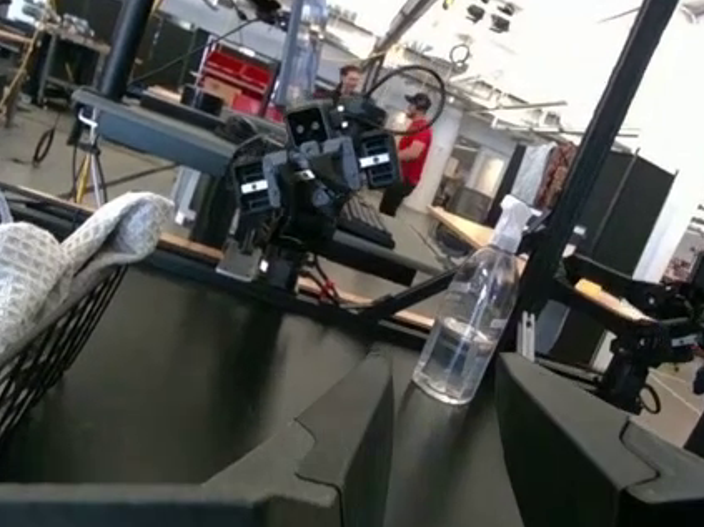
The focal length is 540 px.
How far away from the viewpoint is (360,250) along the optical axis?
3.638 feet

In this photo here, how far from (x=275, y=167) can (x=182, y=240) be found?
1.067 feet

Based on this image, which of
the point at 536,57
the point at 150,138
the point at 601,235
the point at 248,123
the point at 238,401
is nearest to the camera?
the point at 238,401

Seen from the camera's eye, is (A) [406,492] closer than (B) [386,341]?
Yes

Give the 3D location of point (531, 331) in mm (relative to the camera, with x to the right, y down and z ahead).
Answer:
(275, 105, 801)

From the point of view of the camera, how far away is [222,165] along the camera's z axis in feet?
3.51

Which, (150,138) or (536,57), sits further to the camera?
(536,57)

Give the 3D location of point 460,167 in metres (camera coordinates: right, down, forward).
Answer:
(1.093, -0.964, 5.369)

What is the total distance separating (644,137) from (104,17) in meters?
5.25

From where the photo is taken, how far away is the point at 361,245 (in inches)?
44.09

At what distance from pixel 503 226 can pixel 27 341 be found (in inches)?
19.98

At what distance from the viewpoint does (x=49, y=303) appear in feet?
0.95

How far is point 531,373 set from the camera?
0.09 metres

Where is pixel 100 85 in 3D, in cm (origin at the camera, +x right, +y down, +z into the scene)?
(-48.6, -34.6, 110.0)

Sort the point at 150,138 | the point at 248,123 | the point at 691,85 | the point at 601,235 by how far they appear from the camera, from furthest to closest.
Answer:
the point at 691,85
the point at 601,235
the point at 248,123
the point at 150,138

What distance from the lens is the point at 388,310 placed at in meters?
0.80

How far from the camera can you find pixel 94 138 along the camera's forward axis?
110.0 cm

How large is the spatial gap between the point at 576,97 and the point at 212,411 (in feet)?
18.20

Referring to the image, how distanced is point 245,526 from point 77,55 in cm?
676.8

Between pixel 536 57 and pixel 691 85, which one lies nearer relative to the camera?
pixel 691 85

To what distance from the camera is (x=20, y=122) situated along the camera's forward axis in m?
5.36

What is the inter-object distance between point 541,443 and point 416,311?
804mm

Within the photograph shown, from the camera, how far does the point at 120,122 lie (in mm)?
1060
